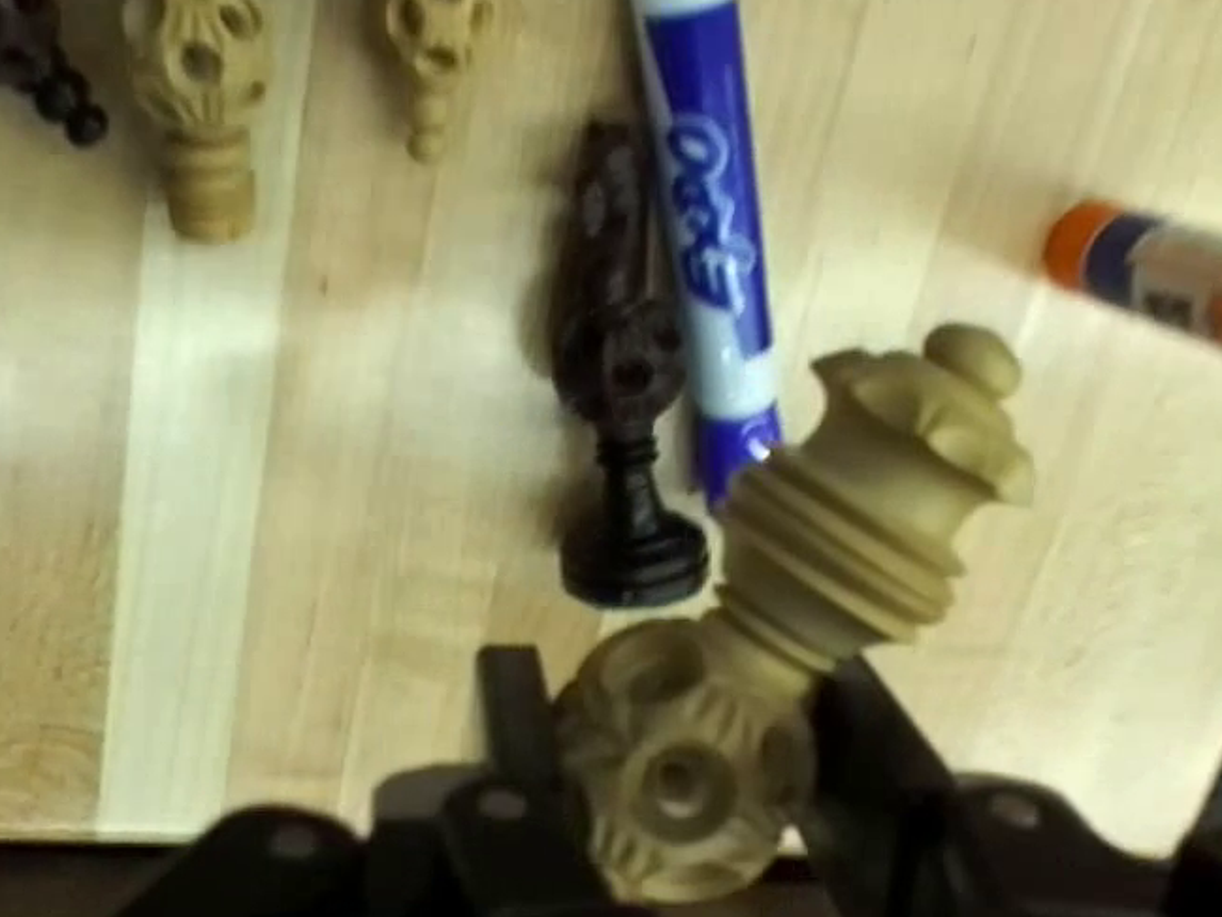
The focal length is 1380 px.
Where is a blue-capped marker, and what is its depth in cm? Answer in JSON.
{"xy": [737, 424], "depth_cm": 27.2}
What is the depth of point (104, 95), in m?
0.238
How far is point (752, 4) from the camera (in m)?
0.255
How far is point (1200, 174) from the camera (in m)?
0.290
